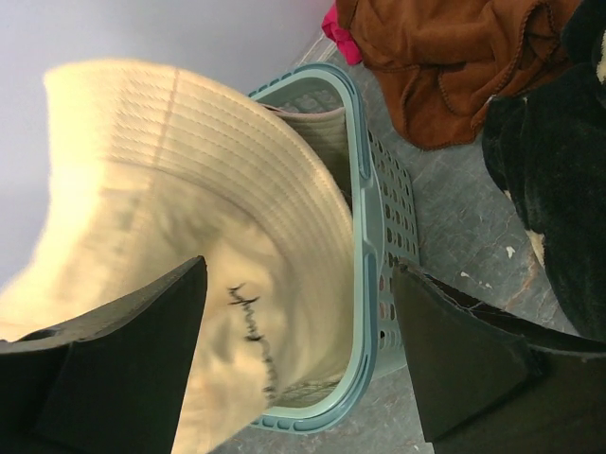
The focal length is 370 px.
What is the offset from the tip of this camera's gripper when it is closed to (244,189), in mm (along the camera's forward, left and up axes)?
(77, 34, 40)

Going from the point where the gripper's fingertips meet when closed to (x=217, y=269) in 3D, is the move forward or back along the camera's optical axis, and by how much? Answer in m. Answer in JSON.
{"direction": "forward", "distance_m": 0.072}

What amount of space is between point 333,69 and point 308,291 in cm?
18.2

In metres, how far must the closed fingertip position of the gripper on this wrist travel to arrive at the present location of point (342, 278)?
0.12

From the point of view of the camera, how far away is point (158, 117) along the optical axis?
202 millimetres

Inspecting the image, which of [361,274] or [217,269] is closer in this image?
[217,269]

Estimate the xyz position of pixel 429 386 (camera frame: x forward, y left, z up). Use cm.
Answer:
(10.7, -3.7, -4.6)

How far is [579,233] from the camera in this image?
0.738 ft

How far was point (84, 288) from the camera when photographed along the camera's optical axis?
7.36 inches

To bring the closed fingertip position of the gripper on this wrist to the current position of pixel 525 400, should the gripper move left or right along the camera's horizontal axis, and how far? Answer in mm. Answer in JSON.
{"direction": "right", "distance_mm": 40}

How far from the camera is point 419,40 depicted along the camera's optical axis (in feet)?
1.25

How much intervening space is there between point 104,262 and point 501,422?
0.612 feet

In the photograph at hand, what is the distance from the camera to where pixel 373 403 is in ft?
1.31

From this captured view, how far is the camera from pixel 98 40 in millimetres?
437

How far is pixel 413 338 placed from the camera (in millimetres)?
122

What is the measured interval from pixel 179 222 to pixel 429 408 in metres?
0.16

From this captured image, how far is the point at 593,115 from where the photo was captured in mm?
210

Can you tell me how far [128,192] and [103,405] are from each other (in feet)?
0.48

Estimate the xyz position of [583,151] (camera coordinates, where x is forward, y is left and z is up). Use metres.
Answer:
(0.212, -0.163, 0.044)

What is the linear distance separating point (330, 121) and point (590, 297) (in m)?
0.20

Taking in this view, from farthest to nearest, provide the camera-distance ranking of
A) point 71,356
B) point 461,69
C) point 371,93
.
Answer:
point 371,93
point 461,69
point 71,356

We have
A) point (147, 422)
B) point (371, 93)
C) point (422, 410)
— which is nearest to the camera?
point (147, 422)

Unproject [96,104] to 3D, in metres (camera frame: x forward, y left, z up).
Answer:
(0.196, 0.111, 0.066)

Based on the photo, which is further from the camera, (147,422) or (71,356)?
(147,422)

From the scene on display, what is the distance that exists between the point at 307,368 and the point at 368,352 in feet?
0.15

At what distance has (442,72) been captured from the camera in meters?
0.40

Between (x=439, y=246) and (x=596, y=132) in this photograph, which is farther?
(x=439, y=246)
